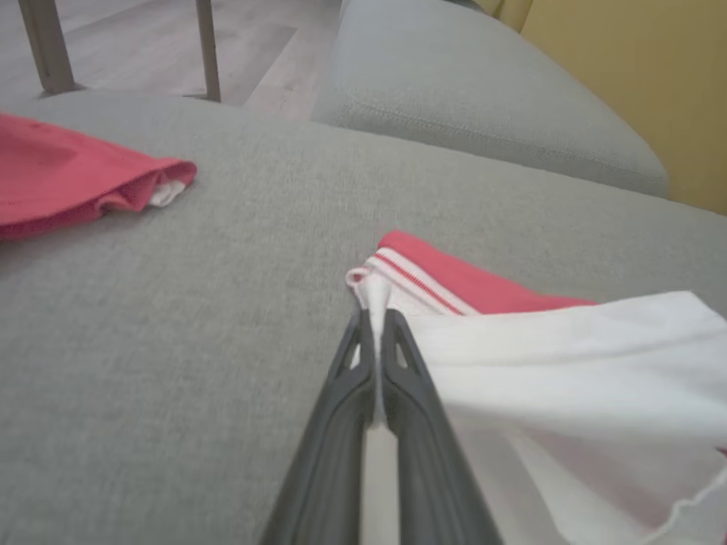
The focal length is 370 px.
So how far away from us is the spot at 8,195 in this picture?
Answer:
about 16.0 centimeters
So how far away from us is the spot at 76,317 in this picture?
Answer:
about 14.3 centimeters
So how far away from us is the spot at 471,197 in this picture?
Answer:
about 26.2 centimeters
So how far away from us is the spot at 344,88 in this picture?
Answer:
about 52.5 centimeters
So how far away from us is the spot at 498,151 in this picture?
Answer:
about 50.7 centimeters
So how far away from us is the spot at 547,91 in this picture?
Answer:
about 59.8 centimeters
